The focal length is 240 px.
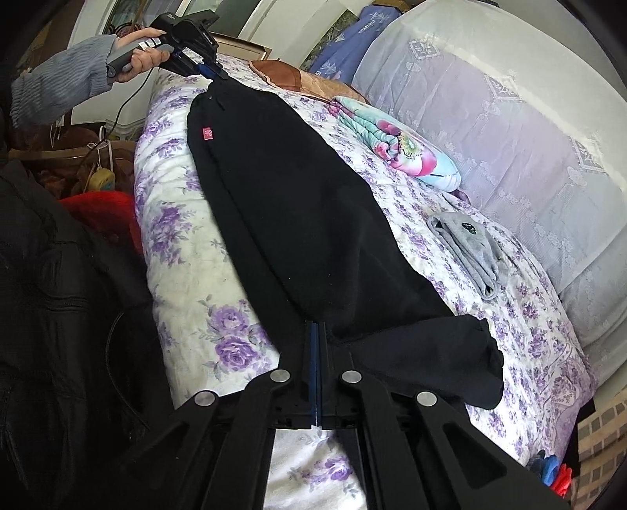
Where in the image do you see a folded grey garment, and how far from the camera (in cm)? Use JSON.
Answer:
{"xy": [470, 251], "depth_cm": 44.5}

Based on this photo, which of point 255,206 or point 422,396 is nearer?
point 422,396

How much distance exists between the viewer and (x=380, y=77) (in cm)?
95.7

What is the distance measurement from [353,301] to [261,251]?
79 millimetres

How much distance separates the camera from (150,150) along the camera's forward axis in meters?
0.23

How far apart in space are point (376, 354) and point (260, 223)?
137 millimetres

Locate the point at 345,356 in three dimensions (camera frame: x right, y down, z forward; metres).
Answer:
(0.012, 0.034, 0.089)

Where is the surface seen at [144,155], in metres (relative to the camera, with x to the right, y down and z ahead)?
(-0.225, -0.147, 0.232)

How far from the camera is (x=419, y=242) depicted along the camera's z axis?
39.4cm

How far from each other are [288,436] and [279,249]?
0.434 feet

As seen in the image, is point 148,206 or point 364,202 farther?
point 364,202

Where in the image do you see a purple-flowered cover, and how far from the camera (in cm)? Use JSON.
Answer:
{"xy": [176, 235], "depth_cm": 16.0}

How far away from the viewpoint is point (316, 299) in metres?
0.17

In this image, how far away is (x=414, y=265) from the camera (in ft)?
1.05

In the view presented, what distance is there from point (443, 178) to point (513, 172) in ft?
1.01

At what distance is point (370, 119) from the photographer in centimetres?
66.2

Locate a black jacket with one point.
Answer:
[50,294]

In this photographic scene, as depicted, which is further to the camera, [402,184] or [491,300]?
[402,184]

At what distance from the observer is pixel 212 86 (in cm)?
30.4

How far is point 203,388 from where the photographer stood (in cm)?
11.4

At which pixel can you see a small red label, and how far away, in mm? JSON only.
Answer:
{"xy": [207, 133], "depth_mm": 245}
